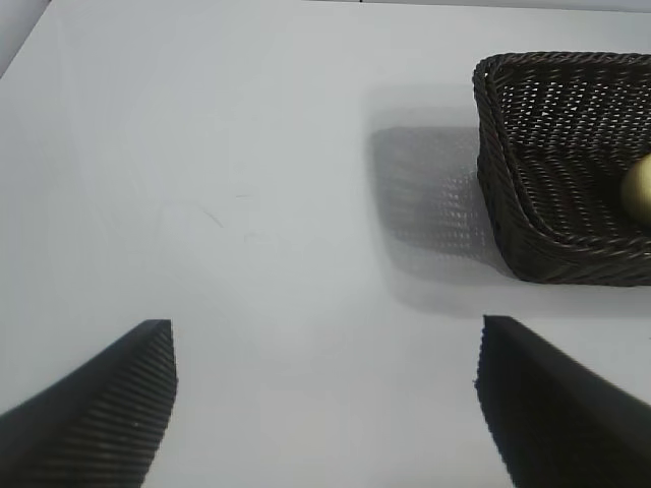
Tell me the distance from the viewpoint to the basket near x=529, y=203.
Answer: 35.2 centimeters
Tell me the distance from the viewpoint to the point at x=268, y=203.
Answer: 45.1 centimeters
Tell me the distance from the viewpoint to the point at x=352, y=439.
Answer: 33.3 centimeters
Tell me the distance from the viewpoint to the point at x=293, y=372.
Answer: 35.8 centimeters
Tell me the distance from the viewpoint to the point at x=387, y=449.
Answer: 33.0 centimeters
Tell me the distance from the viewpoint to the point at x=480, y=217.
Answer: 45.4 centimeters
